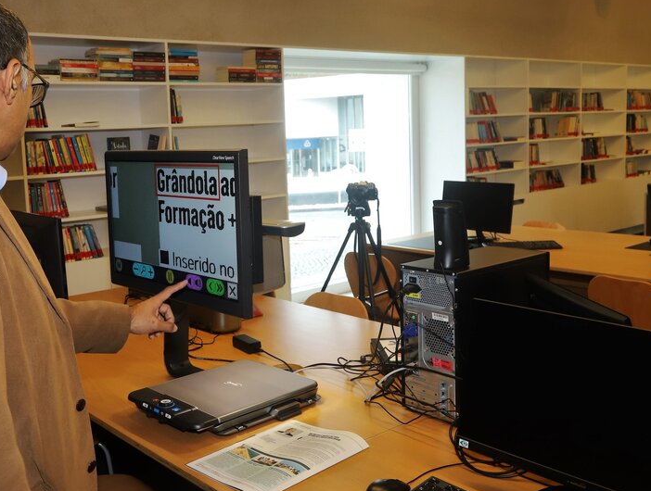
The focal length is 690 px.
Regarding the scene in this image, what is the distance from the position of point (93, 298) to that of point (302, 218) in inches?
144

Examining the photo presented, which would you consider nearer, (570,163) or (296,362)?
(296,362)

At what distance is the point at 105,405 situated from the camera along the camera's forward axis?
181 centimetres

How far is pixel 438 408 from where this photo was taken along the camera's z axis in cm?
172

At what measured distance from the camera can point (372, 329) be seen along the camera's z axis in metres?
2.48

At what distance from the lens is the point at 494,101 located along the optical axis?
7.48 m

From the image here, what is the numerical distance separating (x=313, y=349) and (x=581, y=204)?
22.1 feet

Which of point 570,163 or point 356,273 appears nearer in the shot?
point 356,273

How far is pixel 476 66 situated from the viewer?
717 centimetres

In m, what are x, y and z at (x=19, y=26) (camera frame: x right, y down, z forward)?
(-0.54, -0.38, 1.16)

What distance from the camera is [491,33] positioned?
7.24 m

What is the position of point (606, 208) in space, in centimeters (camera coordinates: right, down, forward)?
(342, -45, 861)

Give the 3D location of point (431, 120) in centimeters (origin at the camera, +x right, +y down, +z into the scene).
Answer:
(109, -129, 714)

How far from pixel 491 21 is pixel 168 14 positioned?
378 centimetres

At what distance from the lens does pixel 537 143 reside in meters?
7.93

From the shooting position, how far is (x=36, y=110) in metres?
4.20

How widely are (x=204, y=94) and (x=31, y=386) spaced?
4339 mm

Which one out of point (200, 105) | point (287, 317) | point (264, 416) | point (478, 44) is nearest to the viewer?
point (264, 416)

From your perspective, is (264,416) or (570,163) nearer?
(264,416)

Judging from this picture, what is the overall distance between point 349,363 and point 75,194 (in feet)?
10.5

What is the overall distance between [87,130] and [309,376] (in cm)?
301

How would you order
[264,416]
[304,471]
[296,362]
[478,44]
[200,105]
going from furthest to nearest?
[478,44]
[200,105]
[296,362]
[264,416]
[304,471]

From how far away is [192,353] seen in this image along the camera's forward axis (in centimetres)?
222
